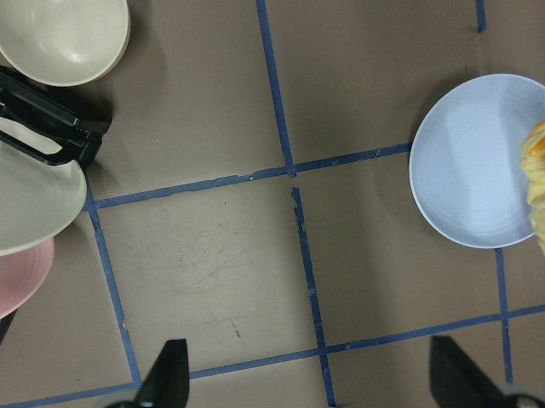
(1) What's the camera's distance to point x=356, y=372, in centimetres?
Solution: That's 51.9 cm.
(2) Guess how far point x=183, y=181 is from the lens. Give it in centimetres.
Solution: Close to 46.6 cm.
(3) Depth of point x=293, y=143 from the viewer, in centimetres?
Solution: 46.4 cm from the camera.
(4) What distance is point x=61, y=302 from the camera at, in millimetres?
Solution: Maybe 485 mm.
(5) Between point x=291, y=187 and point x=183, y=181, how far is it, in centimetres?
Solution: The distance is about 12.8 cm.
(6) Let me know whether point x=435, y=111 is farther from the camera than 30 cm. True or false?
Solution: True.
